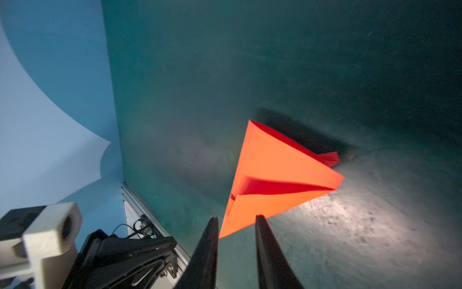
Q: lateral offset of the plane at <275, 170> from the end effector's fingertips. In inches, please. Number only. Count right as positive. +1.7
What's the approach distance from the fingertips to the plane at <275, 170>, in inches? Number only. 2.4
